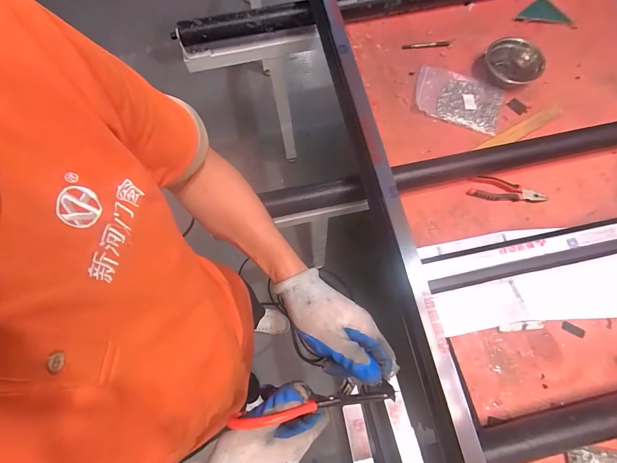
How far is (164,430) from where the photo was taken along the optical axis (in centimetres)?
30.9

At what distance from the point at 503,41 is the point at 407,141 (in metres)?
0.386

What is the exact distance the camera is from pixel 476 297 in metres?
0.698

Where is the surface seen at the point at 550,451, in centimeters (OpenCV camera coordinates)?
(43.7, 39.6, 56.2)

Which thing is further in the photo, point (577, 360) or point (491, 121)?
point (491, 121)

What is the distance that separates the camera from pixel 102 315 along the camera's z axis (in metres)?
0.222

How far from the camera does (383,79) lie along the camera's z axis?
936mm

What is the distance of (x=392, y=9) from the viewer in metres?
0.948

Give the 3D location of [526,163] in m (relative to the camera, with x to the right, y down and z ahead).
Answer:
(0.515, -0.160, 0.737)

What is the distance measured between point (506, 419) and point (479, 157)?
0.569 m

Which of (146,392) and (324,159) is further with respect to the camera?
(324,159)

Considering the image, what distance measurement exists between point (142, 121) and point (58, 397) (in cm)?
22.4

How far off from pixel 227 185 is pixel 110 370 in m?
0.251

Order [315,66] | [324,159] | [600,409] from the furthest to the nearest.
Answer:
1. [315,66]
2. [324,159]
3. [600,409]

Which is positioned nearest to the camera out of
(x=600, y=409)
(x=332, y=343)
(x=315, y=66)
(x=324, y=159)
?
(x=332, y=343)

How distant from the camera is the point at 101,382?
221 millimetres

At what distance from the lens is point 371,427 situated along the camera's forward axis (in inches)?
23.64

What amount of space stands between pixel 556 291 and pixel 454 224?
0.828 ft

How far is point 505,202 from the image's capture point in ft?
2.525

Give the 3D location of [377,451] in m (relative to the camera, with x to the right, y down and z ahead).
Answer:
(0.132, 0.419, 0.594)

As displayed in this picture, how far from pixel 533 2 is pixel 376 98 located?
0.526 meters

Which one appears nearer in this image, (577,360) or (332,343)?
(332,343)

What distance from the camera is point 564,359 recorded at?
66.3 cm
